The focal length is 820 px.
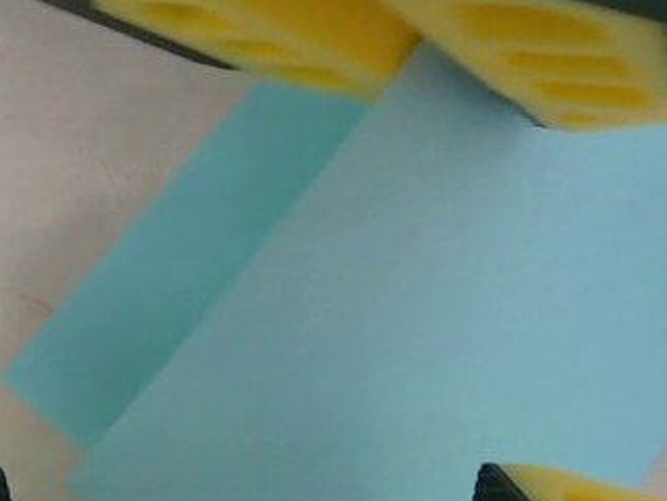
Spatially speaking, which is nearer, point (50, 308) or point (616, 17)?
point (616, 17)

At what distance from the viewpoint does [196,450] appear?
0.427 feet

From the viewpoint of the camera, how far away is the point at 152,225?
0.424ft

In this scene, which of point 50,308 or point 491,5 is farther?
point 50,308

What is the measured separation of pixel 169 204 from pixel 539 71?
0.071 meters

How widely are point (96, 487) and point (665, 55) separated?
102 millimetres

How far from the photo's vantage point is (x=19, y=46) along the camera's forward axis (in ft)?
0.405

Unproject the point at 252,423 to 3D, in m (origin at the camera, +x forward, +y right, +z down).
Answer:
(0.132, -0.013, 0.028)

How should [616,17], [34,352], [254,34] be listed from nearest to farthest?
[616,17] → [254,34] → [34,352]

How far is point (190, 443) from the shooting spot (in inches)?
5.11

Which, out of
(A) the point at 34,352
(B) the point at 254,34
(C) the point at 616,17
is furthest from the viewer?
(A) the point at 34,352

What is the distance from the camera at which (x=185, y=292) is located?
5.14 inches

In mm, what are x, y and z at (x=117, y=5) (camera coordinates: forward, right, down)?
(77, -21, -24)

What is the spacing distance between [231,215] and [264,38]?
54mm

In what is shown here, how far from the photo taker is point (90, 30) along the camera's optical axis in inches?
4.98

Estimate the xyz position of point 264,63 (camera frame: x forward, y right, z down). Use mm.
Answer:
(94, -8, -22)

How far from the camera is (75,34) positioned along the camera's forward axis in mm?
126

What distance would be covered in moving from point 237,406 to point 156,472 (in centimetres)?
1.6

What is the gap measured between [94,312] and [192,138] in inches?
1.27

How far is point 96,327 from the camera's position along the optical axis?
0.416ft

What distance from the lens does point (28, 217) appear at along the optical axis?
0.124 meters

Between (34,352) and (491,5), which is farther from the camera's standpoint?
(34,352)
